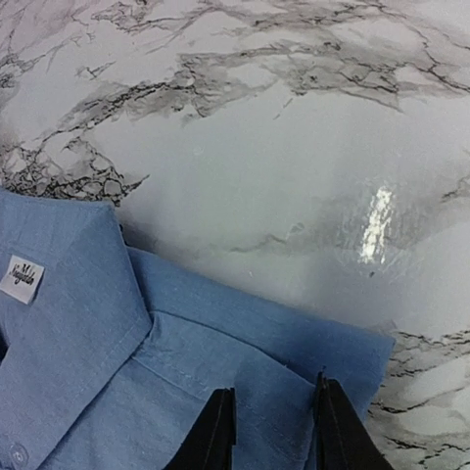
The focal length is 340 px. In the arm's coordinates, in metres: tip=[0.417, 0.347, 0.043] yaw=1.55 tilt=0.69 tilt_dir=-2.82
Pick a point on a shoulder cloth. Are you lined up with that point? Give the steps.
Shoulder cloth: pixel (221, 357)
Going straight down, the gripper lands at: (272, 396)
Offset right in the picture ≈ -0.018 m
Offset up in the picture ≈ 0.013 m
Picture right, in the arm's axes = (cos(yaw), sin(yaw)) = (cos(1.55), sin(1.55)) = (0.021, 1.000)
Picture up, in the arm's axes = (-sin(yaw), cos(yaw)) = (-1.000, 0.021)
Move = offset right * picture right + offset up * picture up = -0.018 * (0.021, 1.000) + 0.013 * (-1.000, 0.021) = (-0.013, -0.018) m
New position = tip + move = (0.417, 0.347) + (-0.013, -0.018) = (0.404, 0.329) m
Length of the move = sqrt((-0.013)^2 + (-0.018)^2) = 0.022 m
Lined up (within 0.02 m)? 0.022 >= 0.02, so no
